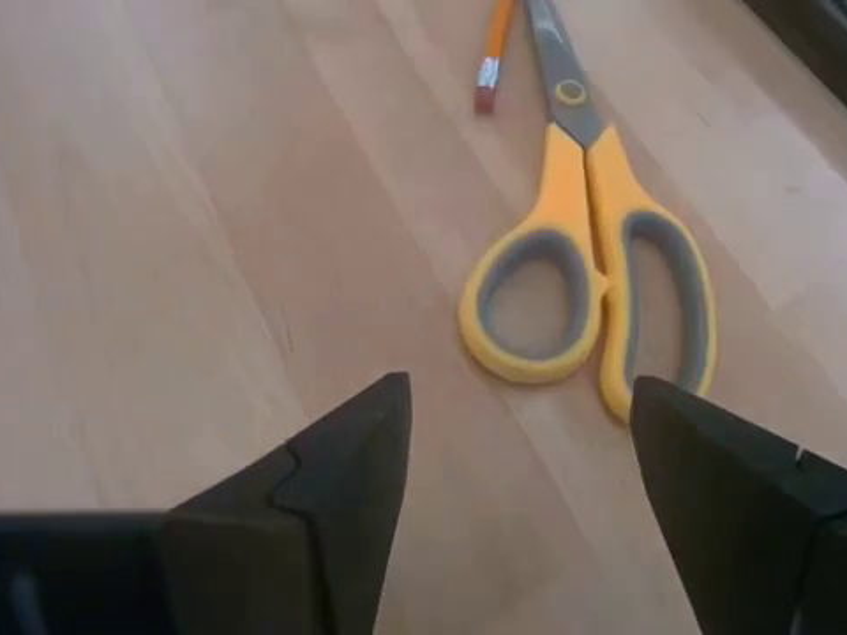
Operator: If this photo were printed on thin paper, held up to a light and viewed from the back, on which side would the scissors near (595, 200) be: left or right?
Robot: Left
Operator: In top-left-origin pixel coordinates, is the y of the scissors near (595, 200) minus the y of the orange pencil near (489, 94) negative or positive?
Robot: Positive
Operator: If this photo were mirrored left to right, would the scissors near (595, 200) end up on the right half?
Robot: No
